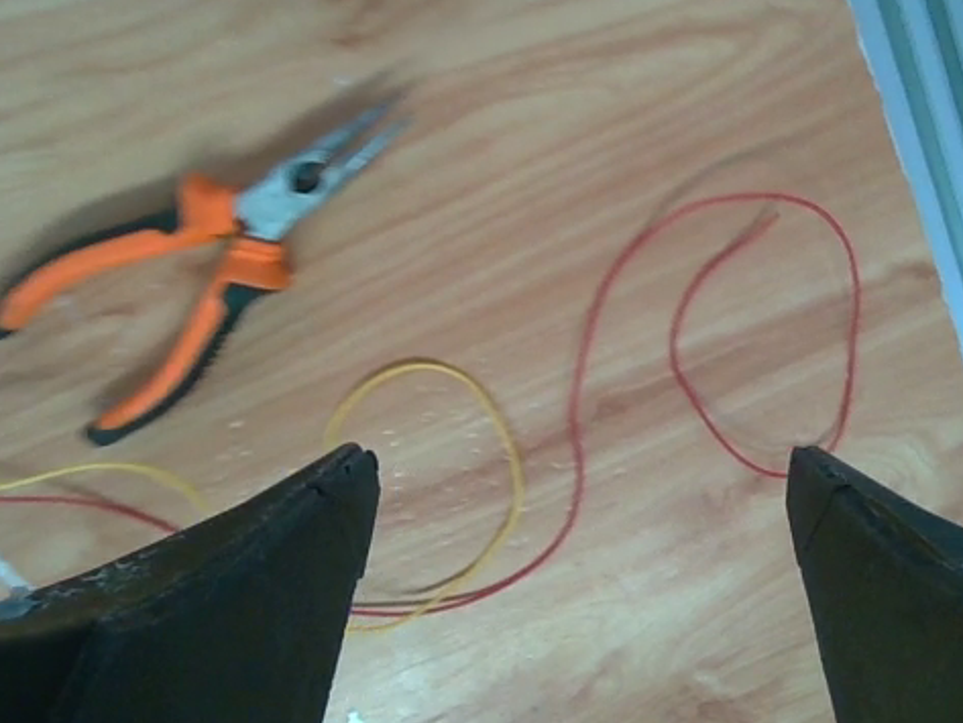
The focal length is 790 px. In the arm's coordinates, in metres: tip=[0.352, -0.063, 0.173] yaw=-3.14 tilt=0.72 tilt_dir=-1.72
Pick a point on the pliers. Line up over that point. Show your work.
Pliers: pixel (253, 216)
Spot straight below the gripper: (512, 348)
Offset right in the image ≈ -0.088 m
Offset up in the image ≈ 0.048 m
Image right, in the arm's axes = (cos(yaw), sin(yaw)) = (cos(-3.14), sin(-3.14)) = (-1.000, -0.002)
Image up, in the arm's axes = (-sin(yaw), cos(yaw)) = (0.002, -1.000)
Move = offset right × image right + offset up × image up = -0.088 × (-1.000, -0.002) + 0.048 × (0.002, -1.000) = (0.088, -0.048) m
Target = tip + move = (0.352, -0.063) + (0.088, -0.048) = (0.440, -0.111) m
Length of the move = √(0.088² + (-0.048)²) = 0.100 m
Lined up already (within 0.02 m)? 0.100 ≥ 0.02, so no
